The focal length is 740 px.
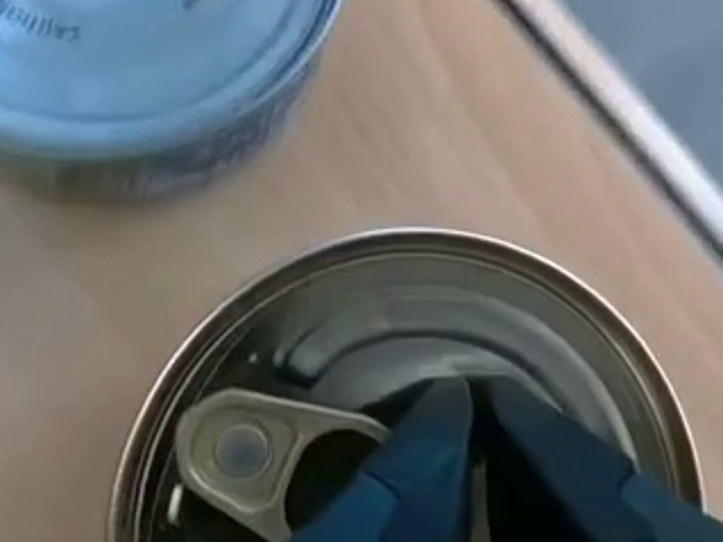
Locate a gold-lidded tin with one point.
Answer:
[400, 407]

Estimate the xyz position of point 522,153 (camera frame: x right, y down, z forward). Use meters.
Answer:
(0.033, -0.024, 0.151)

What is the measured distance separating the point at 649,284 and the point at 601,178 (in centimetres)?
2.5

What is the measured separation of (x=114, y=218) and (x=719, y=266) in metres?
0.124

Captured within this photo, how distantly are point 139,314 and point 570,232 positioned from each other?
8.6 centimetres

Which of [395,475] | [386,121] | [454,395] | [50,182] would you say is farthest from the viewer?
[386,121]

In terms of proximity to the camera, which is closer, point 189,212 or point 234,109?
point 234,109

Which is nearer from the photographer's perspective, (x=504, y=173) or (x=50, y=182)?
(x=50, y=182)

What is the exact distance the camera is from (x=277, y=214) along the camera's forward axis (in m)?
0.142

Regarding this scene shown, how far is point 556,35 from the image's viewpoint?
0.157m

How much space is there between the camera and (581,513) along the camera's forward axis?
6.4 cm

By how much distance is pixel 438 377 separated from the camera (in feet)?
0.375

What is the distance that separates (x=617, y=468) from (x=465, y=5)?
0.359ft

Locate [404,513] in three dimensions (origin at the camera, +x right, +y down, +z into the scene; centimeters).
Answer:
(0.4, 2.2, 6.5)

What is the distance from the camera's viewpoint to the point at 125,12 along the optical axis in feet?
0.353

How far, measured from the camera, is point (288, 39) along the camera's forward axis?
111 millimetres

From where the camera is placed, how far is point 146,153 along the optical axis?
10.7cm

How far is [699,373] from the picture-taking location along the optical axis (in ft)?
0.493
